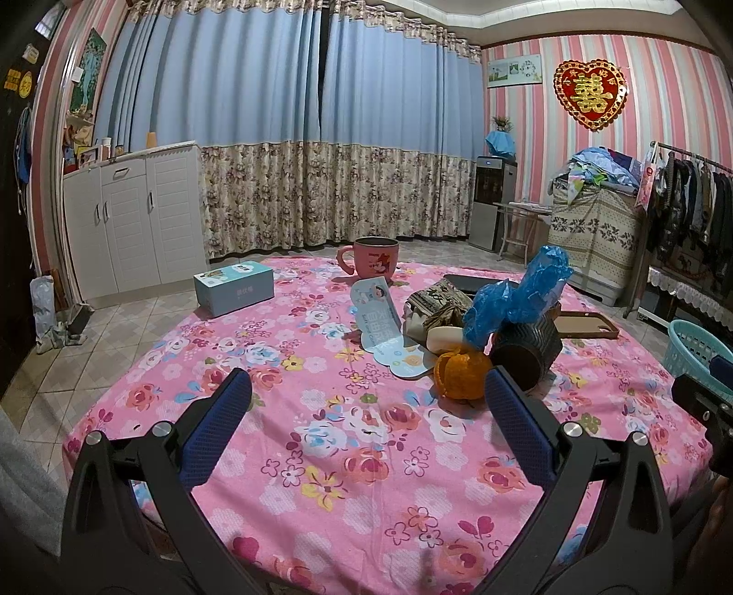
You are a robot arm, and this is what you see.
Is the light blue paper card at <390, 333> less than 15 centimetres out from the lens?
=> nope
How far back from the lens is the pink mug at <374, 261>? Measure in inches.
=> 18.2 inches from the camera.
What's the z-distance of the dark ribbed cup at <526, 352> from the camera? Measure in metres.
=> It's 0.211 metres away.
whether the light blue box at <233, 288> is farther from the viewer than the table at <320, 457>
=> yep
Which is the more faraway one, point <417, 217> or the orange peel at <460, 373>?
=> point <417, 217>
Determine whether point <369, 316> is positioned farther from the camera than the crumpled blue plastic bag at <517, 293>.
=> yep
